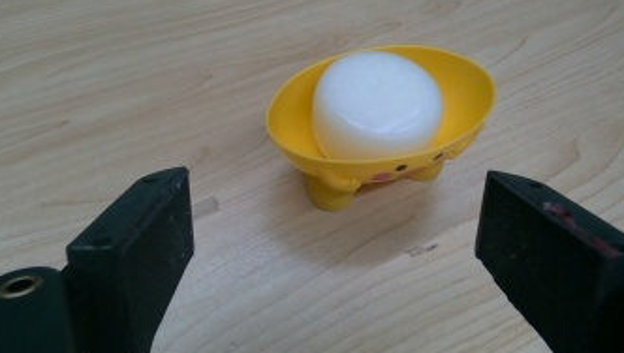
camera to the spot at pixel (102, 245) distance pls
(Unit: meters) 0.066m.
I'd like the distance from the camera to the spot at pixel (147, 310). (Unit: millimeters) 73mm.
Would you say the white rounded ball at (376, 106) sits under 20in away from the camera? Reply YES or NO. YES.
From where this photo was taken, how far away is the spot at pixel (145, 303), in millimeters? 72mm.
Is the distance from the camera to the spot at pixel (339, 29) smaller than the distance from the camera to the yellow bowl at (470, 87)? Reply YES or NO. NO.
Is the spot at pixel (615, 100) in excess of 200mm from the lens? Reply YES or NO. YES.
